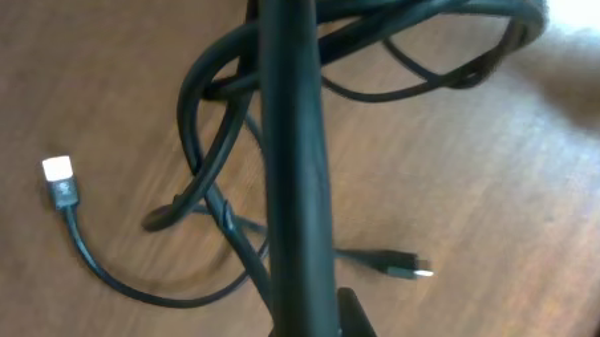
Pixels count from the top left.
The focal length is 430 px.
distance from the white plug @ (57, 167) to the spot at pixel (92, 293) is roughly 8.6 cm
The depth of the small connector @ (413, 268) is 30.6 cm.
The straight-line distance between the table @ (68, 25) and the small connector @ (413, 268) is 28.1 cm.
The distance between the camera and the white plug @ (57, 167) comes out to 28.8 cm.
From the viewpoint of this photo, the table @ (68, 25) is 28.0 cm away.
